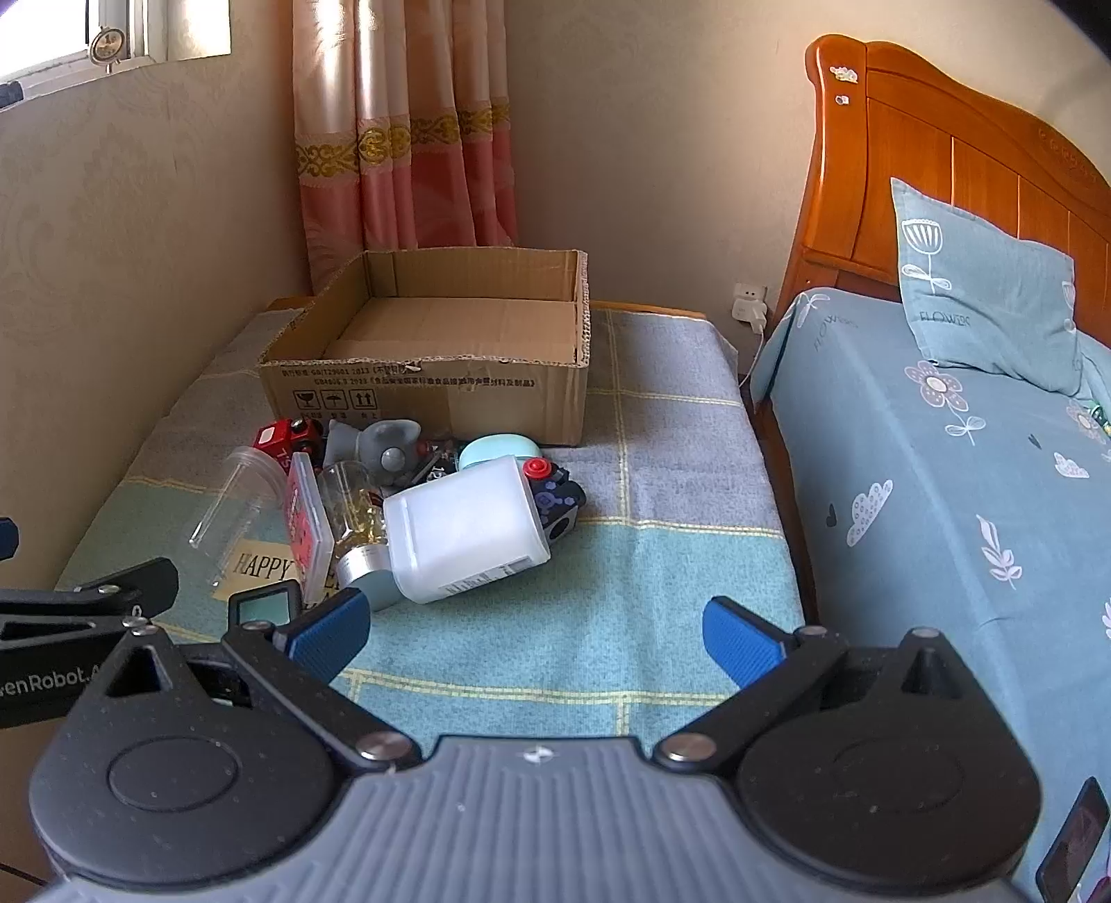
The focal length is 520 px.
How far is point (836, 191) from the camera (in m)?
0.828
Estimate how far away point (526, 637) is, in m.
0.287
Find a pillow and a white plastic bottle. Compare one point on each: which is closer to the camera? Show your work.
Pillow: pixel (966, 315), depth ≈ 76.6 cm
White plastic bottle: pixel (460, 531), depth ≈ 27.8 cm
Depths: 27.8 < 76.6
Closer to the camera: white plastic bottle
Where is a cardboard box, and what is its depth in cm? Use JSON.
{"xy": [472, 312], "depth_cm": 53.7}
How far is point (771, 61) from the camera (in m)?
0.786
